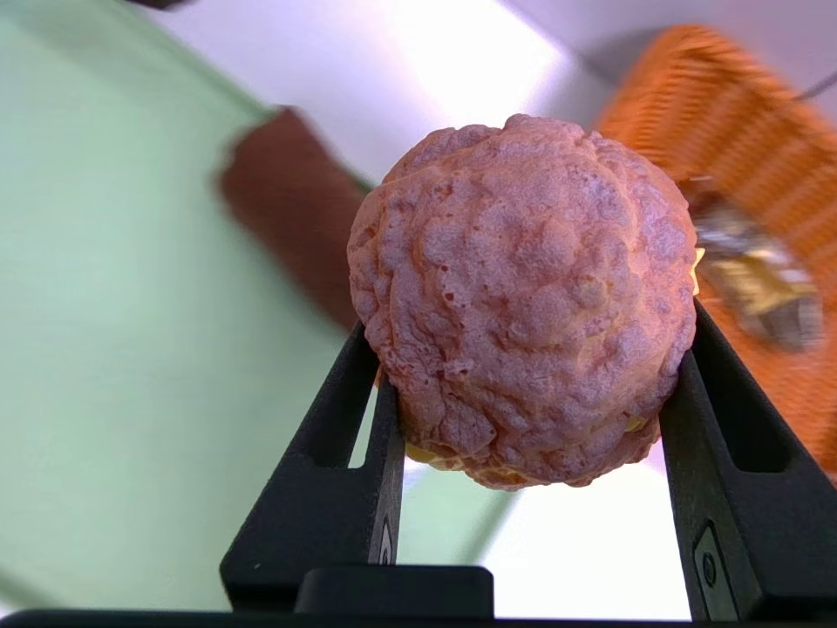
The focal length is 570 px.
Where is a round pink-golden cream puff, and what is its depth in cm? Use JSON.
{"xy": [525, 296], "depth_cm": 8.2}
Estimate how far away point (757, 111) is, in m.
0.32
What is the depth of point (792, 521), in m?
0.07
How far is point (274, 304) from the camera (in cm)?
31.2
